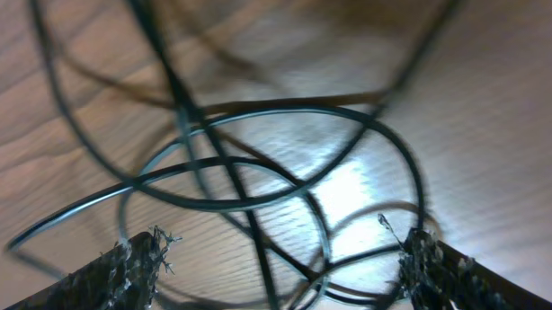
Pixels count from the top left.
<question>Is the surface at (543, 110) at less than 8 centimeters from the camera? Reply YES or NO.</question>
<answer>NO</answer>
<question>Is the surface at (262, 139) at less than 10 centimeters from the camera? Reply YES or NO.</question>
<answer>NO</answer>
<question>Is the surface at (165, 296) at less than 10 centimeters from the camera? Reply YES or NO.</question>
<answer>NO</answer>
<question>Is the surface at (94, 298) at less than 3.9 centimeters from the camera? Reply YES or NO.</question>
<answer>NO</answer>
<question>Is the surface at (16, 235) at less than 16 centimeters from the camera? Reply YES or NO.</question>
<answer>NO</answer>
